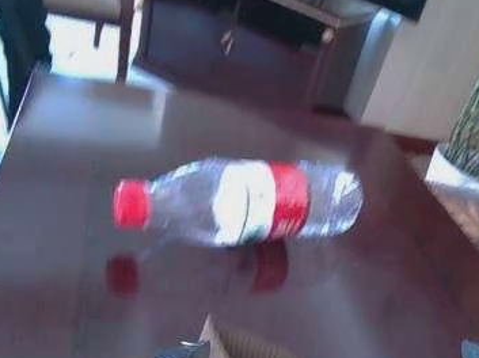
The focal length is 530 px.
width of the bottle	2.6 in.
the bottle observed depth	15.5 in.
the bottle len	8.1 in.
